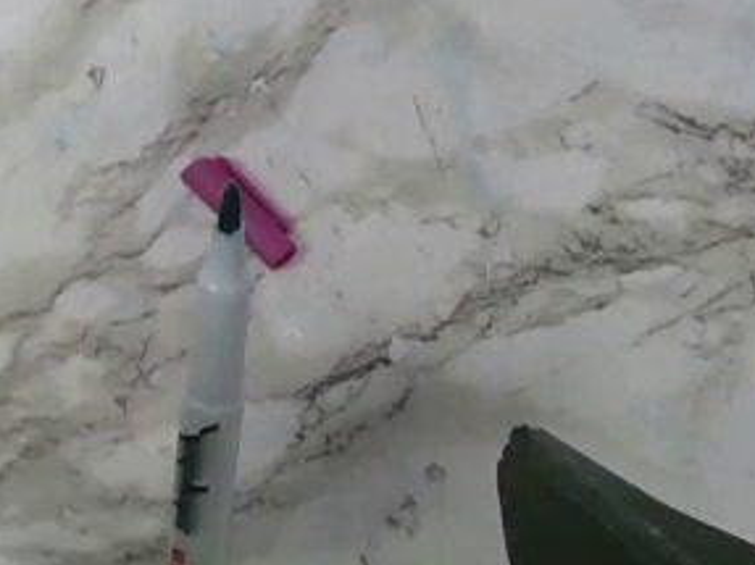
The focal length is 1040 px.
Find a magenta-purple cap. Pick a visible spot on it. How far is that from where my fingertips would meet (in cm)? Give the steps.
Where the fingertips would meet: pixel (212, 458), depth ≈ 14.9 cm
Magenta-purple cap: pixel (195, 177), depth ≈ 31.6 cm
Forward = object depth − fingertip depth = 31.6 − 14.9 = 16.7 cm
Right of the fingertips ≈ -1.2 cm
Down from the fingertips ≈ -6.4 cm
Distance = √(forward² + right² + down²) = √(16.7² + (-1.2)² + (-6.4)²) = 17.9 cm
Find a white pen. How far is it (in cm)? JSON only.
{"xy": [206, 461], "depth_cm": 16.7}
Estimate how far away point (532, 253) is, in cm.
29.0
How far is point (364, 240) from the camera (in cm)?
30.7
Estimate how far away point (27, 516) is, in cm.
34.9
